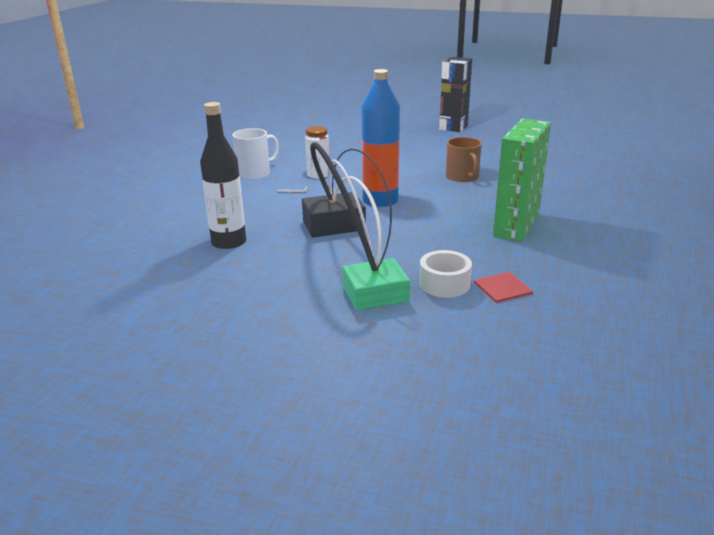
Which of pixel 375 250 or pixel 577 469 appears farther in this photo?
pixel 375 250

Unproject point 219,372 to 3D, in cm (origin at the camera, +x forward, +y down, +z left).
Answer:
(105.5, 16.6, 21.7)

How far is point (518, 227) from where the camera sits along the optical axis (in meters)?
1.414

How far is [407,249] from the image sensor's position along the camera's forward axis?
140.8 cm

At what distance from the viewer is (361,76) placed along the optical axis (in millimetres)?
2726

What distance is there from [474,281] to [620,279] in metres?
0.282

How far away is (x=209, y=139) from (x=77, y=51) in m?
2.353

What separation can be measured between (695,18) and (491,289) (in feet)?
11.121

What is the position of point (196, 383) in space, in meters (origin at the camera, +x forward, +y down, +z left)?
(1.034, 0.179, 0.248)

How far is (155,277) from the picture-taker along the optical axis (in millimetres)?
1321

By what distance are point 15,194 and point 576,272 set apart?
1.375m

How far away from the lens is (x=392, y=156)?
1.545 metres

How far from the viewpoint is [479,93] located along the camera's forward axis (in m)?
2.469

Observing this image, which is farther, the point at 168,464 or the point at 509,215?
the point at 509,215

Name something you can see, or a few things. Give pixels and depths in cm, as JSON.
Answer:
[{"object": "bottle", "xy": [381, 141], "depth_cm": 151.9}, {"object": "jar", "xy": [323, 140], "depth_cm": 170.5}]

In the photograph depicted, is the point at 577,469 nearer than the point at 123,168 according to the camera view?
Yes

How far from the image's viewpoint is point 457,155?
66.80 inches

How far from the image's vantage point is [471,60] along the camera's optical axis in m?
2.023
